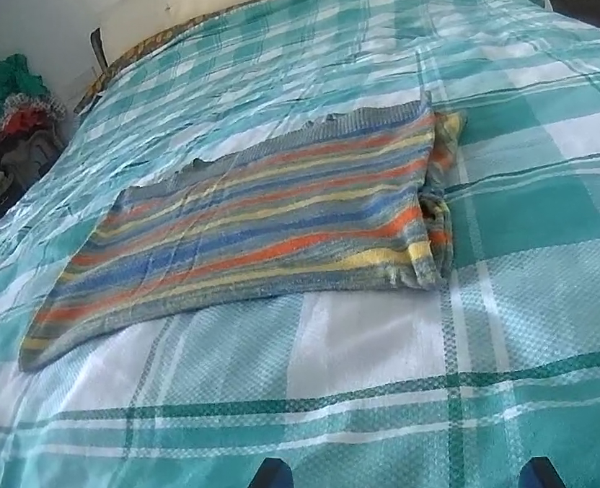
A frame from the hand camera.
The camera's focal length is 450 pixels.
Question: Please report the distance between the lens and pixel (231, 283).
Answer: 28.6 cm.

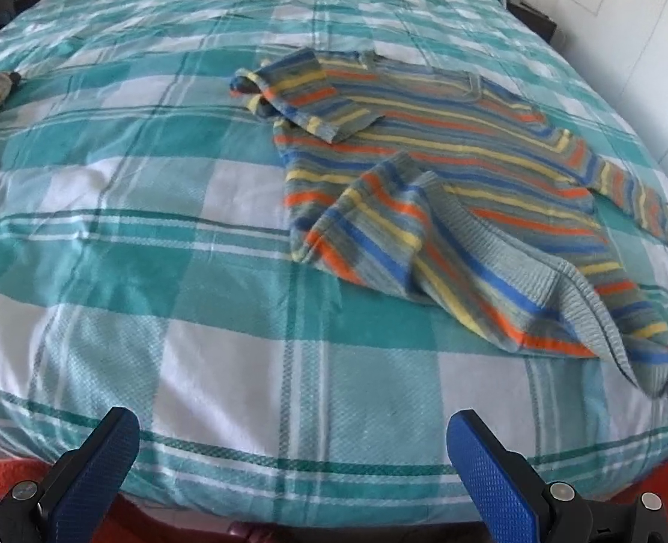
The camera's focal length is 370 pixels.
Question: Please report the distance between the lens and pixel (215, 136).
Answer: 30.7 cm.

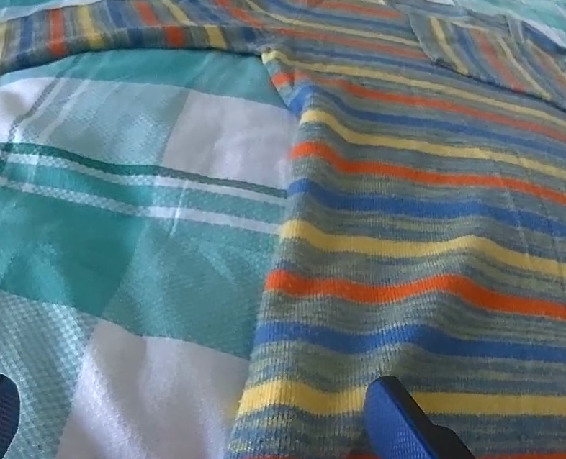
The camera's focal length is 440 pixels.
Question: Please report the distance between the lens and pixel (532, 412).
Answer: 15.0 cm.

